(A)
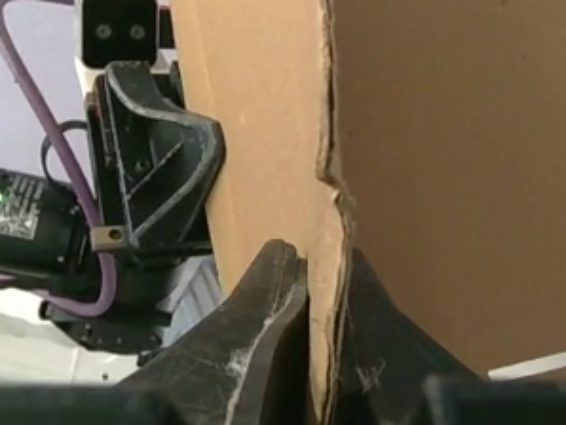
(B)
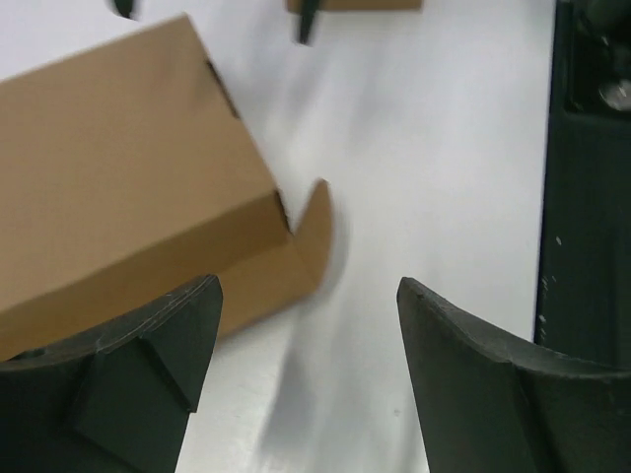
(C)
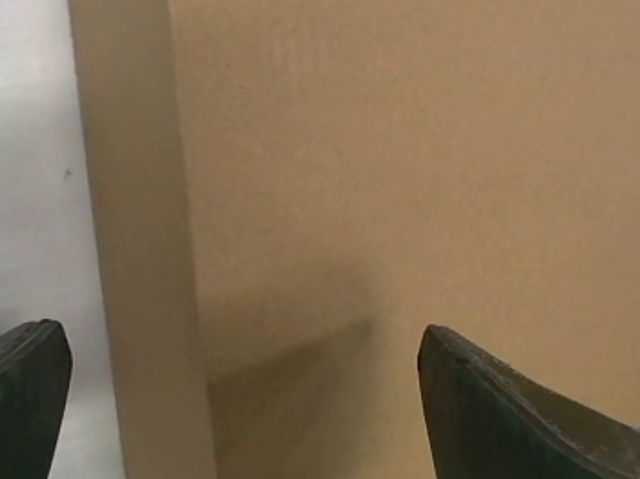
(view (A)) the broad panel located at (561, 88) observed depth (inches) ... 10.4
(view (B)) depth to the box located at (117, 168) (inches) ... 9.3
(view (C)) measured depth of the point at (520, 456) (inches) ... 3.6
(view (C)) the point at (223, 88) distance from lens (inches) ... 5.7
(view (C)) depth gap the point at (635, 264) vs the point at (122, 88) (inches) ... 2.9
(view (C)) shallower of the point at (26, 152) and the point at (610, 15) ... point at (26, 152)
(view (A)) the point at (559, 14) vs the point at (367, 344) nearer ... point at (367, 344)
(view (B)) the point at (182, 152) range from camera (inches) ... 9.3
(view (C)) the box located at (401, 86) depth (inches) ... 6.7
